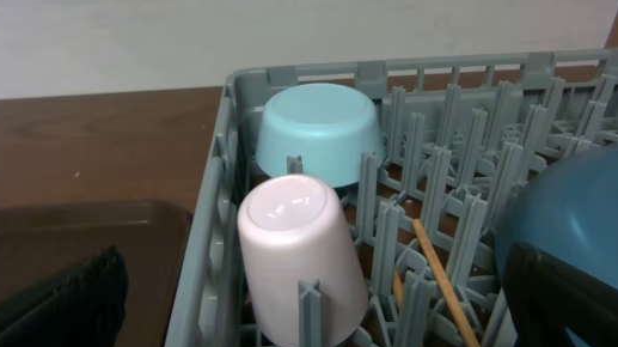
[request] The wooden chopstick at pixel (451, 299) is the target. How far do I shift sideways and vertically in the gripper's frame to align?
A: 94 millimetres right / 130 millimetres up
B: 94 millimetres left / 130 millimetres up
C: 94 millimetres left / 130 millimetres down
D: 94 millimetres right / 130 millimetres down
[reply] D
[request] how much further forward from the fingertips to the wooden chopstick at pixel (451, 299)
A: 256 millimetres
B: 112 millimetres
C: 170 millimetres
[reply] B
